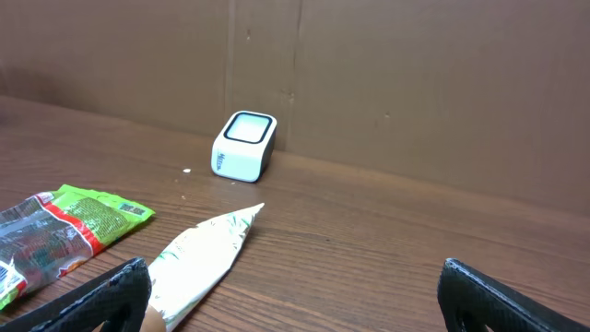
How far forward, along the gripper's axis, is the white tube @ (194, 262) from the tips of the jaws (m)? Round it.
0.16 m or so.
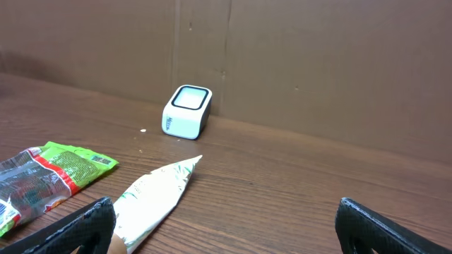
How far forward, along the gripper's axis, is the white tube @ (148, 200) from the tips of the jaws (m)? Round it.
0.16 m or so.
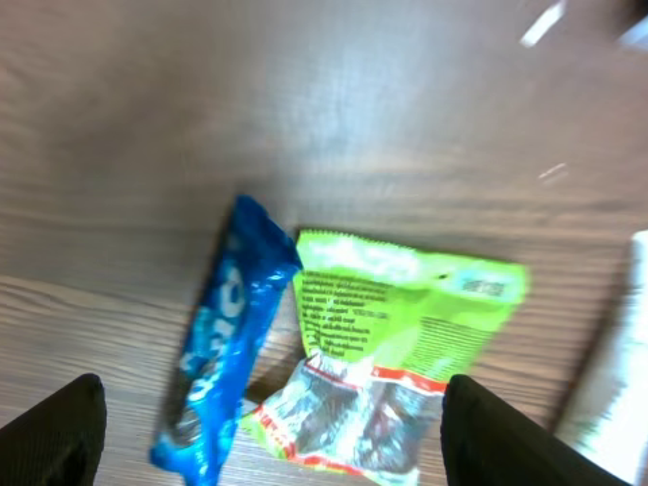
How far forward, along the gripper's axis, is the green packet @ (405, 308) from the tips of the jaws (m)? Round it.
0.14 m or so.
